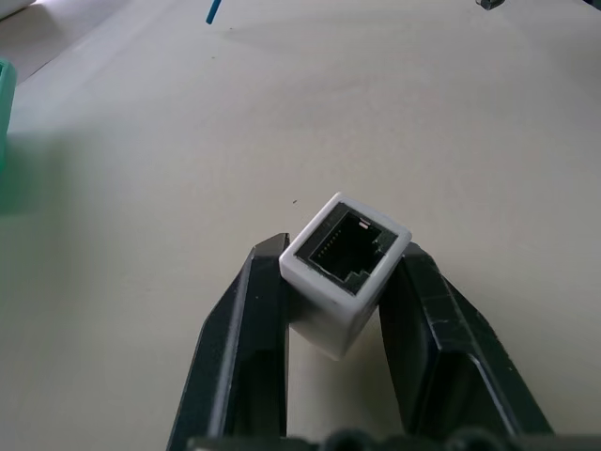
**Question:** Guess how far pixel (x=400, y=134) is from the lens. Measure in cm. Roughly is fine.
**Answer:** Roughly 15 cm.

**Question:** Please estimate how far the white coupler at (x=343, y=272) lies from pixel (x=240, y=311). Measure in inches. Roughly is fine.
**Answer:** Roughly 1 in.

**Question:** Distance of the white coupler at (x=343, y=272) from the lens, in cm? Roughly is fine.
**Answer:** Roughly 8 cm.

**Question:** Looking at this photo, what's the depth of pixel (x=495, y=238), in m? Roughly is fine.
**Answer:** Roughly 0.11 m.

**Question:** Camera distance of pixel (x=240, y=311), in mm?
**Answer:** Roughly 66 mm.

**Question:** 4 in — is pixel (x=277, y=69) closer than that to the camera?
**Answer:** Nope.

